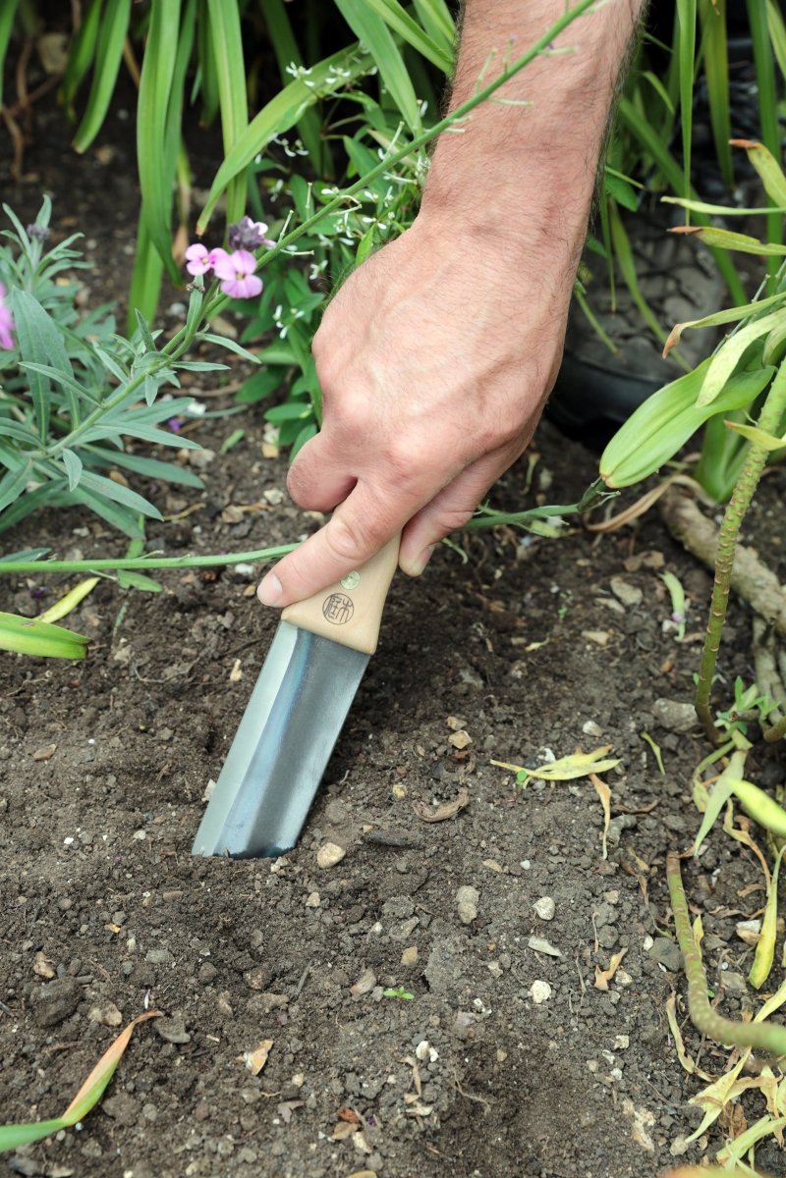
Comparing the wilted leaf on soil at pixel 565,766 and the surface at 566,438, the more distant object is the surface at 566,438.
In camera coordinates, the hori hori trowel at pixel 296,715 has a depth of 63 centimeters.
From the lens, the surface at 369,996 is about 60 centimeters away.
